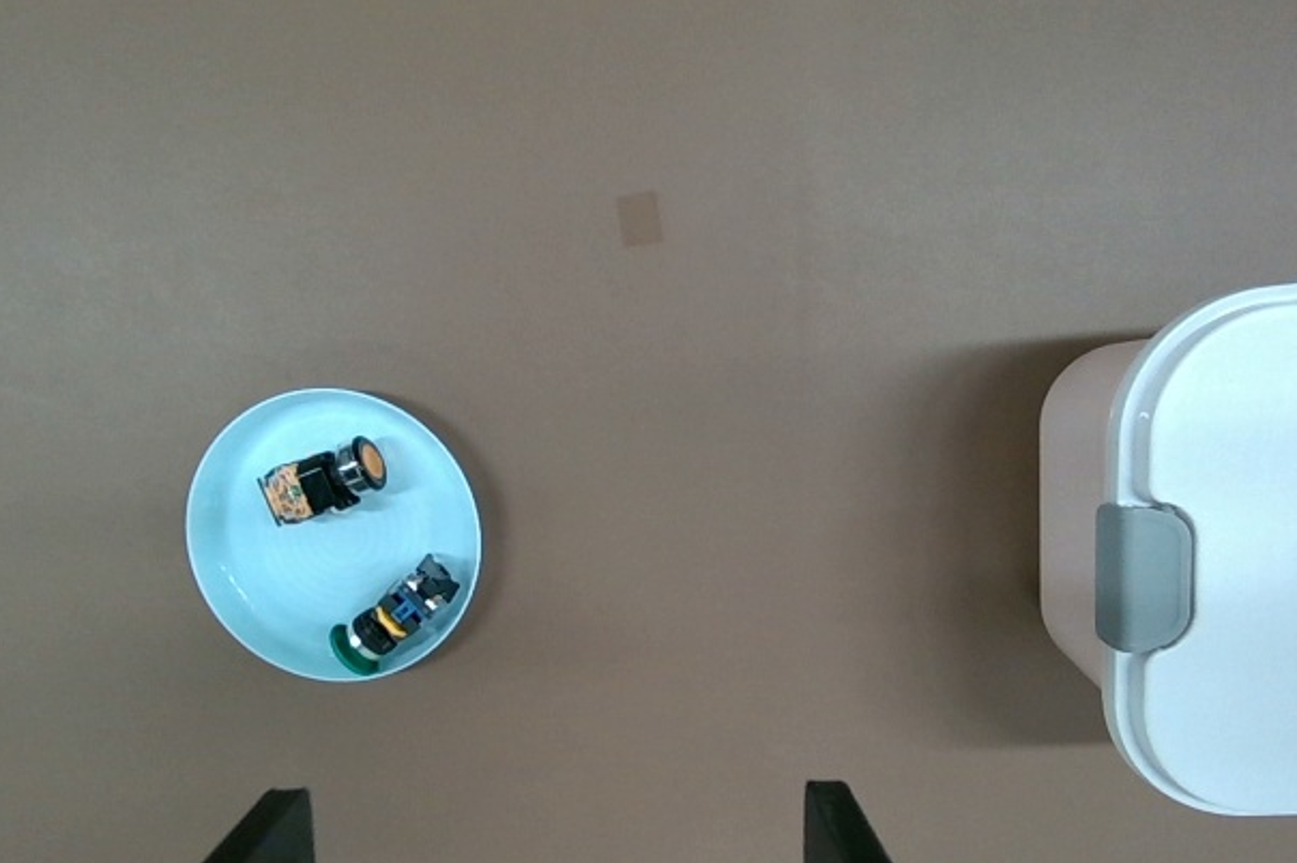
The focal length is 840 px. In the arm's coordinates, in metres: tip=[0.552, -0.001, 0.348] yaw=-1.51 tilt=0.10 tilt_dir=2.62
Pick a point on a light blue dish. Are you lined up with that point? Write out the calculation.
Light blue dish: pixel (278, 584)
Where the gripper would land: (631, 487)
Gap right in the image ~ -0.229 m
Gap up in the image ~ -0.059 m
Image right, in the arm's axes = (cos(yaw), sin(yaw)) = (cos(-1.51), sin(-1.51)) = (0.061, -0.998)
Image up, in the arm's axes = (-sin(yaw), cos(yaw)) = (0.998, 0.061)
Move = gap right * image right + gap up * image up = -0.229 * (0.061, -0.998) + (-0.059) * (0.998, 0.061) = (-0.073, 0.225) m
Goal = tip + move = (0.552, -0.001) + (-0.073, 0.225) = (0.479, 0.224) m
Length of the move = sqrt((-0.073)**2 + 0.225**2) = 0.237 m
Lined up (within 0.02 m)? 0.237 >= 0.02, so no
